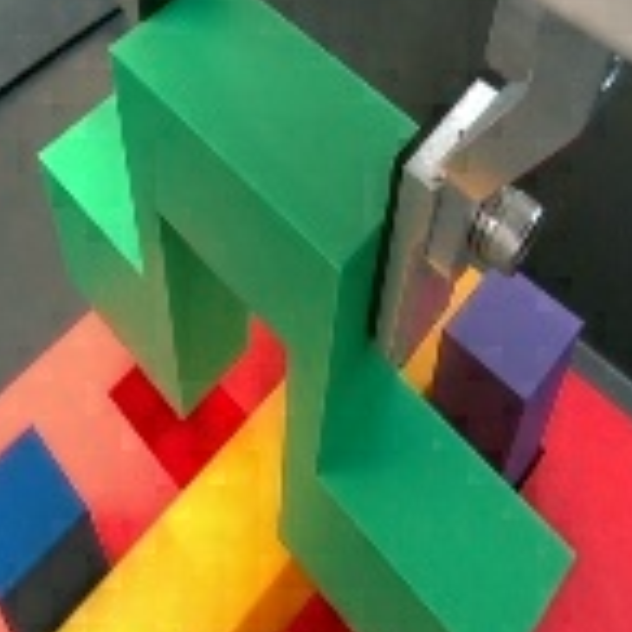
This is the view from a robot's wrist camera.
### Between the point at (x=525, y=486) and the point at (x=577, y=114), what's the distance in metres? Reply in plain English.
Somewhere around 0.167 m.

### Distance from the point at (x=595, y=10) to the point at (x=209, y=183) in metres? Reply in plain English.
roughly 0.075 m

### camera to the point at (x=577, y=114) distance pls
Answer in metres. Reply in plain English.
The camera is 0.096 m from the point at (x=577, y=114).

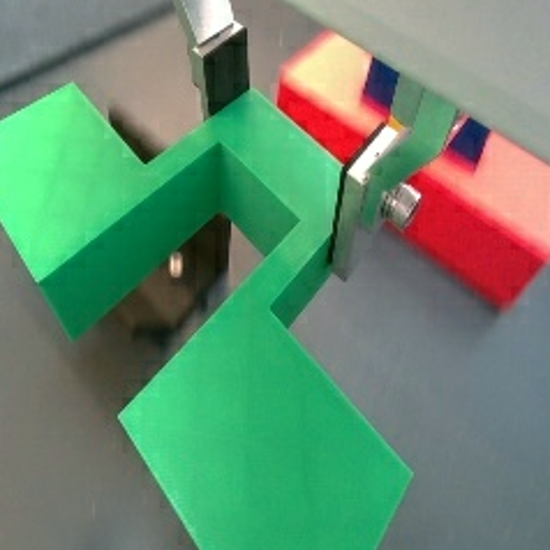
### Between the point at (x=199, y=216) and the point at (x=3, y=495), what's the distance in metres? Reply in plain English.
Somewhere around 0.153 m.

### Distance from the point at (x=528, y=225) to the point at (x=382, y=486) in metres? Reply in plain English.
roughly 0.231 m

### camera to the point at (x=3, y=495) distance pls
Answer in metres. Reply in plain English.
The camera is 0.184 m from the point at (x=3, y=495).

